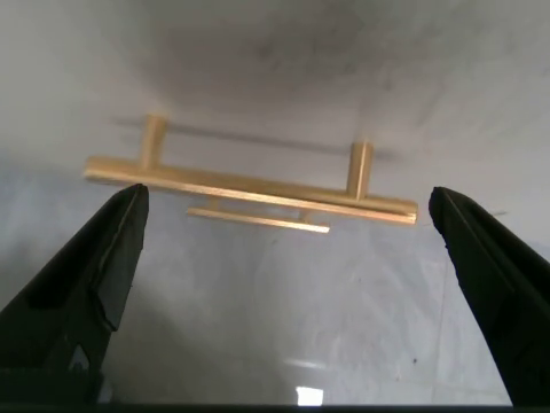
The camera depth at the spot at <245, 312> is 56 cm.
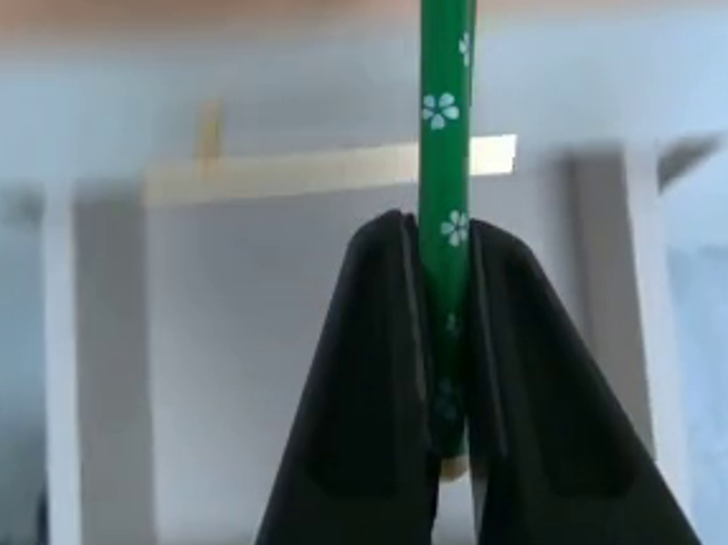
The camera depth at the spot at <183, 470> is 60 cm.
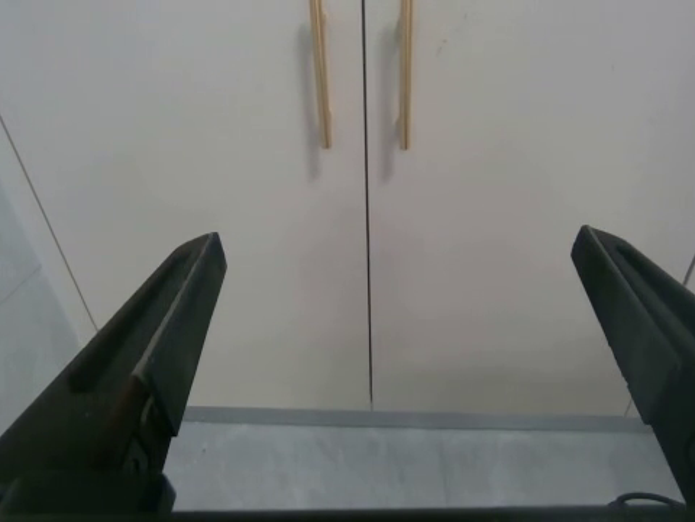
The camera depth at the spot at <469, 54> is 43 cm.
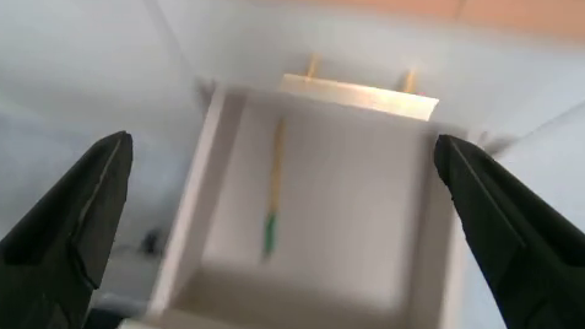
The camera depth at the spot at <139, 174> is 101 cm.
